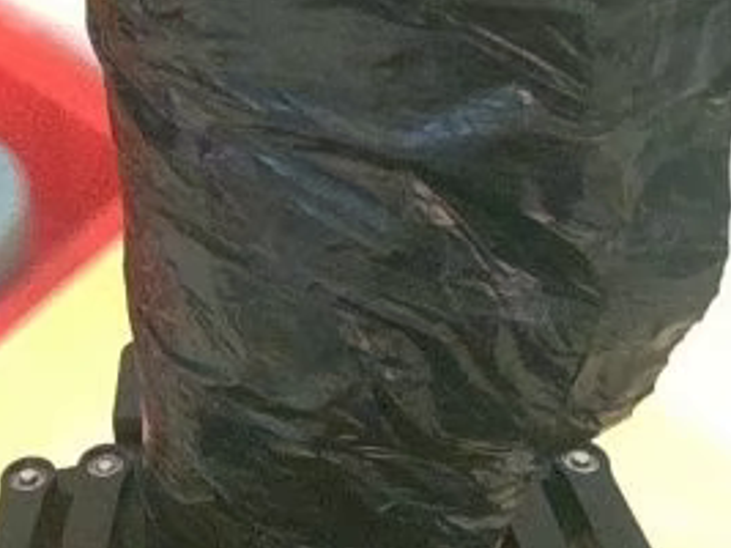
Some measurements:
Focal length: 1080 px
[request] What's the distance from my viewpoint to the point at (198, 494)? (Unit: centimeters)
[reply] 11.1 cm
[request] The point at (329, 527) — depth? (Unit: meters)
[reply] 0.108 m
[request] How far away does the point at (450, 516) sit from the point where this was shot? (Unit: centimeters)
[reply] 10.6 cm
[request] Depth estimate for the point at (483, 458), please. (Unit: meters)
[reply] 0.097 m
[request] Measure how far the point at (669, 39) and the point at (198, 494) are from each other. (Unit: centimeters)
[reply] 6.6 cm
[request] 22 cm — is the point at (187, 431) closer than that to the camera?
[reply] yes
